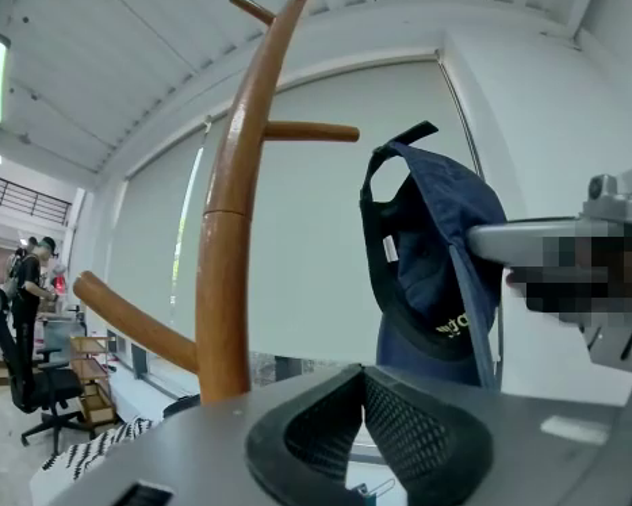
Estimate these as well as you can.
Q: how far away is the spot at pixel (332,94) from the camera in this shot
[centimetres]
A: 106.5 cm.
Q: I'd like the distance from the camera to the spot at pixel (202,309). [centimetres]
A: 10.8 cm.
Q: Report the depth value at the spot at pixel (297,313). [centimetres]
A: 85.3 cm.
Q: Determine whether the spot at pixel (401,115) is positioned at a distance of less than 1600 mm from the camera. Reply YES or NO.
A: YES.
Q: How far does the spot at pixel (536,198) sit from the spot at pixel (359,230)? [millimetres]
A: 637 mm.
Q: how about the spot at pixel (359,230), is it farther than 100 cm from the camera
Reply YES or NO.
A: NO.
